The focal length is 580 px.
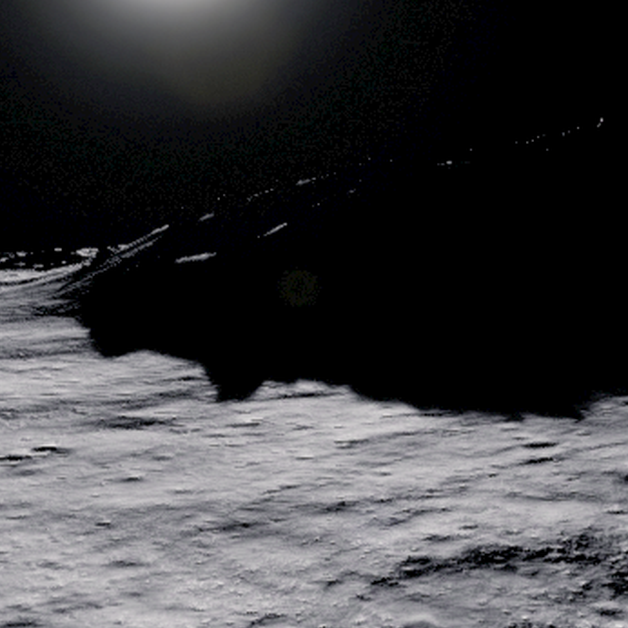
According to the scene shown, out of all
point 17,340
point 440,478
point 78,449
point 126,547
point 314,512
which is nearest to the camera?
point 126,547

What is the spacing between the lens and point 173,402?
22170mm

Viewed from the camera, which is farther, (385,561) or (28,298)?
(28,298)

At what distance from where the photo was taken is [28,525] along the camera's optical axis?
11872 millimetres

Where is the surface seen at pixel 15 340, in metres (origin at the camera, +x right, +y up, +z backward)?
(-20.53, -2.24, -40.84)

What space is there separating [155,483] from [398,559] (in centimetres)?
688

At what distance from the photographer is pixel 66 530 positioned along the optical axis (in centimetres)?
1156

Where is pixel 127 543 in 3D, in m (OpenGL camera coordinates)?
(-3.62, -4.55, -10.92)

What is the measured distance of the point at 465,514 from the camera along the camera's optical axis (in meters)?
11.0

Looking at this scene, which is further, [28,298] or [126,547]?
[28,298]

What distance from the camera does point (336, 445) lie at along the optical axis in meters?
15.8

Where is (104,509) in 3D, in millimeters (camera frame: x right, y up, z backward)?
(-4652, -4435, -12583)

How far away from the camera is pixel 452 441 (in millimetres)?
15020

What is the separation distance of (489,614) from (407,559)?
1895 millimetres

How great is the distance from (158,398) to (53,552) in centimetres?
1237

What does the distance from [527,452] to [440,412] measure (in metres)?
4.06

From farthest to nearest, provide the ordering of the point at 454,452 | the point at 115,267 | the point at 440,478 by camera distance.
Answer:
1. the point at 115,267
2. the point at 454,452
3. the point at 440,478

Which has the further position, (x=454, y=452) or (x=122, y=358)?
(x=122, y=358)

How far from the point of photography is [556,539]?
9691mm

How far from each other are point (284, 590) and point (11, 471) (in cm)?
986

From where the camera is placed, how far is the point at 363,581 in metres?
9.02

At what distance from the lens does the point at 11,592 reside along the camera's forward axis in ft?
30.4

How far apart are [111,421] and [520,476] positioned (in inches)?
532
